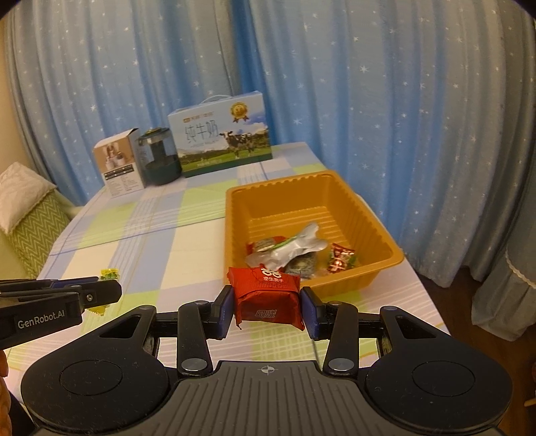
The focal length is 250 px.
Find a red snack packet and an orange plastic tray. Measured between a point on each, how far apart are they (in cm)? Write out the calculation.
Red snack packet: at (267, 295), depth: about 13.0 cm
Orange plastic tray: at (280, 206), depth: about 48.7 cm
Gap in the image plane: about 8.7 cm
Depth gap = 48.7 - 13.0 = 35.7 cm
Total distance = sqrt(gap in the image plane^2 + depth gap^2) = sqrt(8.7^2 + 35.7^2) = 36.7 cm
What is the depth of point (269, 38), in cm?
64.4
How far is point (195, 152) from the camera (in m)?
0.688
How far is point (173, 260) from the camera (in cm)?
43.1
